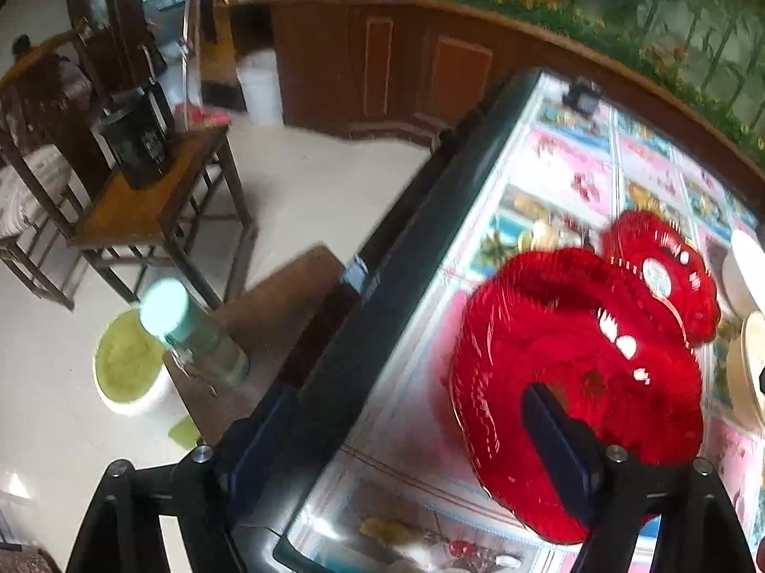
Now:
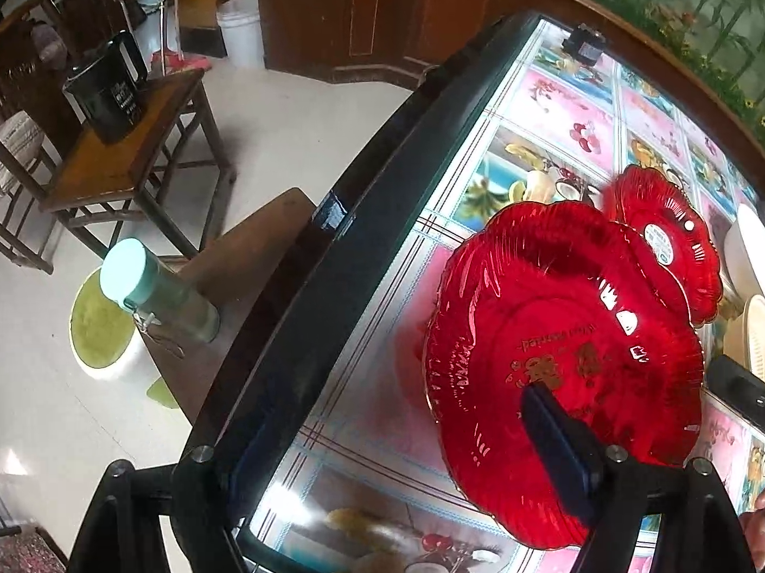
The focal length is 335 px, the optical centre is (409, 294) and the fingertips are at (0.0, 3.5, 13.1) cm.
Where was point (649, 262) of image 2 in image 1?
[646, 295]
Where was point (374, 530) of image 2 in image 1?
[404, 538]
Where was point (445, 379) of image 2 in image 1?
[468, 402]
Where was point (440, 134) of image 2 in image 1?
[455, 195]
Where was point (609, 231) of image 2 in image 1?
[607, 270]
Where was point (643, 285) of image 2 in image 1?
[641, 315]
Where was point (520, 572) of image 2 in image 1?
out of view
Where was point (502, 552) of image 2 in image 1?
[523, 558]
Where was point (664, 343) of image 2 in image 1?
[664, 365]
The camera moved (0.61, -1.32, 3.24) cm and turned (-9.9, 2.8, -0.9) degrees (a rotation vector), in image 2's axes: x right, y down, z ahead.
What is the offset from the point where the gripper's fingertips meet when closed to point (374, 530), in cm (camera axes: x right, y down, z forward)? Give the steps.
Match in image 1: (404, 538)
Lens distortion: significant, but it mostly cancels in the depth
Corrected for the turn = (404, 538) rotated by (9.9, -2.8, 0.9) degrees = (386, 459)
Disparity in y = 459 - 530 = -71 px
Pixels from centre = 459 - 294 = 165 px
Depth = (focal length · move down - pixels from centre · move ahead) / disparity = (335 · (-1.32) - 165 · 3.24) / (-71) = (-442.2 - 534.6) / (-71) = -976.8 / (-71) = 13.8 cm
Right of the camera ≈ -1.8 cm
Down from the camera ≈ 12.0 cm
From the fingertips = (right, down, depth) - fingertips = (-1.8, 12.0, 13.8) - (0.0, 3.5, 13.1) = (-1.8, 8.5, 0.7) cm
Would closing now pinch that exact spot? no
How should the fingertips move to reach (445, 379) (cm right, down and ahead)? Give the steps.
Match in image 1: (468, 402)
Lens distortion: too large to triangulate
Depth by eye ≈ 16.2 cm
Right of the camera = (x - centre x) · depth / focal length = (445 - 409) · 16.2 / 335 = 1.7 cm
Down from the camera = (y - centre y) · depth / focal length = (379 - 294) · 16.2 / 335 = 4.1 cm
From the fingertips = (right, down, depth) - fingertips = (1.7, 4.1, 16.2) - (0.0, 3.5, 13.1) = (1.7, 0.6, 3.1) cm
Would closing now pinch that exact spot? no
